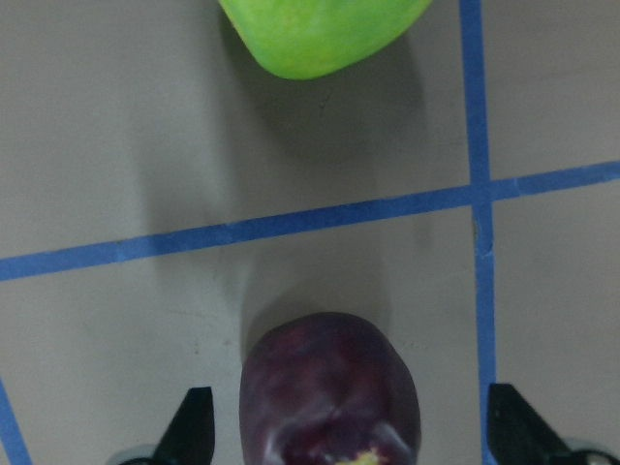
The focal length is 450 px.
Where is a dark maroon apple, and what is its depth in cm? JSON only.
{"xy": [327, 399], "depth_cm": 15.8}
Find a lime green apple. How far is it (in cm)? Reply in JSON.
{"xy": [300, 39], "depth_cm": 12.9}
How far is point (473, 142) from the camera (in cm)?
20.7
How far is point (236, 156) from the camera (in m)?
0.195
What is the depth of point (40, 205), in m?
0.189
